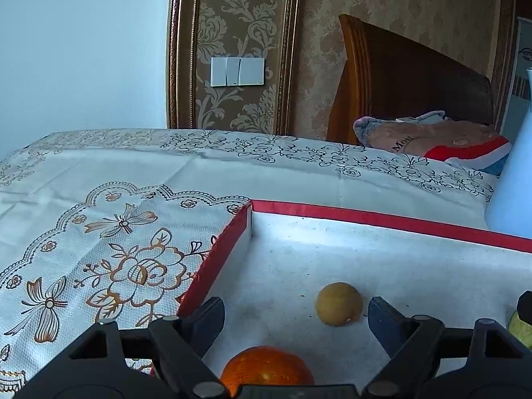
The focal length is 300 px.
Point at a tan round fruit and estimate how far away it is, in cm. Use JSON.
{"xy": [338, 302], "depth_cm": 17.7}
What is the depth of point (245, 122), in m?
0.885
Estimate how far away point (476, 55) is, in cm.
165.5
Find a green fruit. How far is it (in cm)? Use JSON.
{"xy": [530, 336], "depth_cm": 14.9}
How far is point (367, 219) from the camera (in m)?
0.238
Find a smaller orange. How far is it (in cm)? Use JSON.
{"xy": [256, 365], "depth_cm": 12.0}
